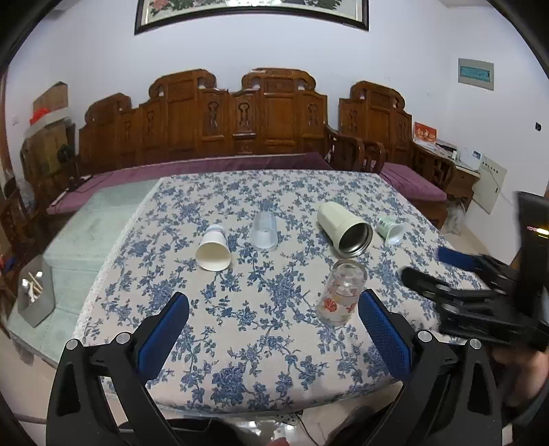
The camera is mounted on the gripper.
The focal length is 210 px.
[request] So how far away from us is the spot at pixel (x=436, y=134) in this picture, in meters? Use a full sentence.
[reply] The spot at pixel (x=436, y=134) appears at a camera distance of 1.400 meters.
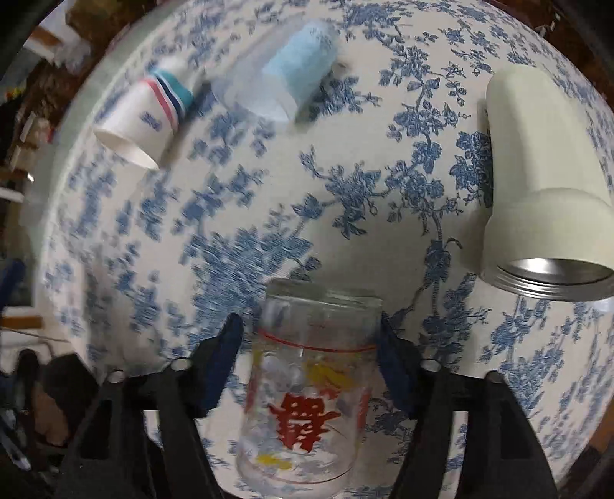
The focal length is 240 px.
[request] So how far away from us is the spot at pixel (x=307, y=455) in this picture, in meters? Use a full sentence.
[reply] The spot at pixel (x=307, y=455) appears at a camera distance of 0.079 meters.
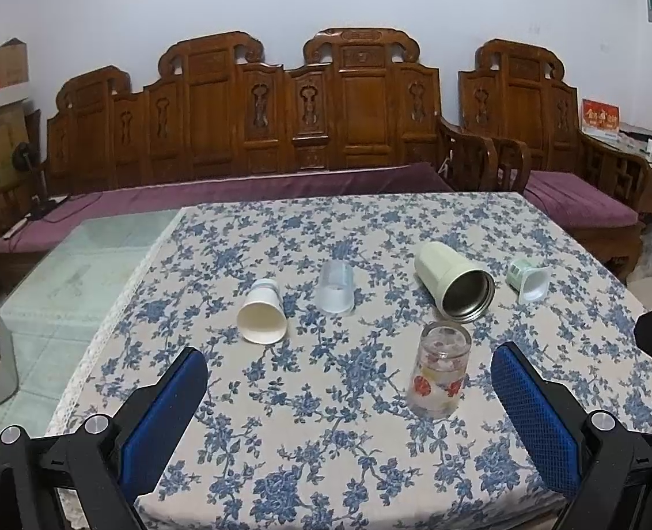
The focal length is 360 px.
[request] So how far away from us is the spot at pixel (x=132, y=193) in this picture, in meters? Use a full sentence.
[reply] The spot at pixel (x=132, y=193) appears at a camera distance of 1.453 meters.
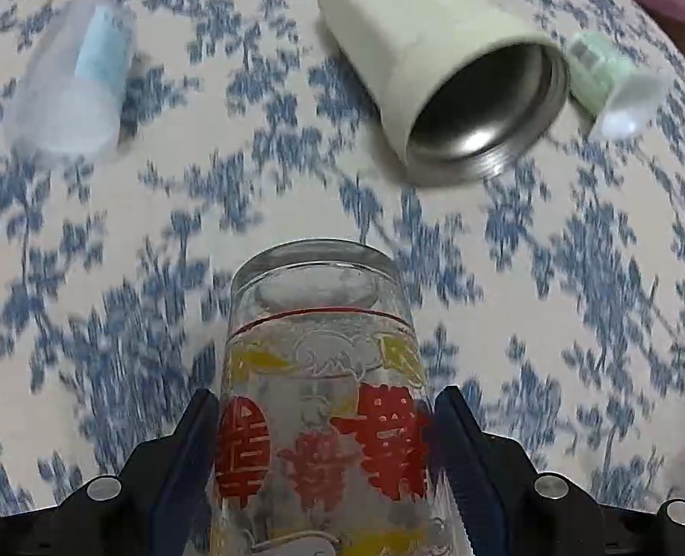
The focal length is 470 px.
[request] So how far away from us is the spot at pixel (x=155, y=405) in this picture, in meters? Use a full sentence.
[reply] The spot at pixel (x=155, y=405) appears at a camera distance of 0.164 meters.
